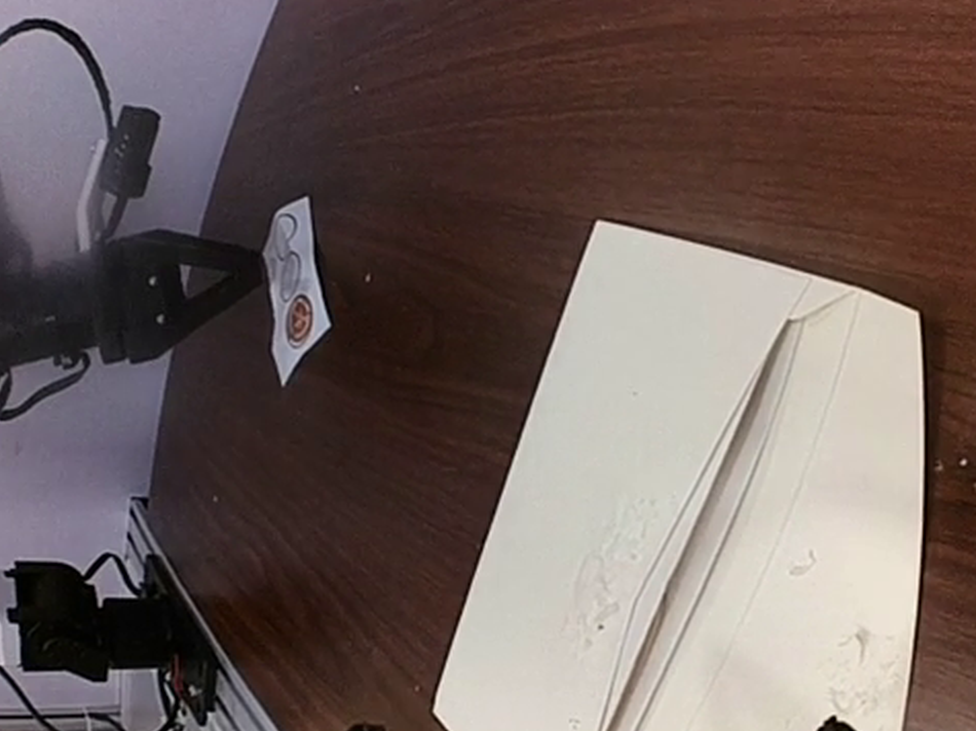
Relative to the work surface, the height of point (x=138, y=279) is 4.4 inches.
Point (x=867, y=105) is 0.0 inches above the work surface.
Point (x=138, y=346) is 4.1 inches above the work surface.
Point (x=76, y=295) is 5.5 inches above the work surface.
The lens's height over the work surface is 7.4 inches.
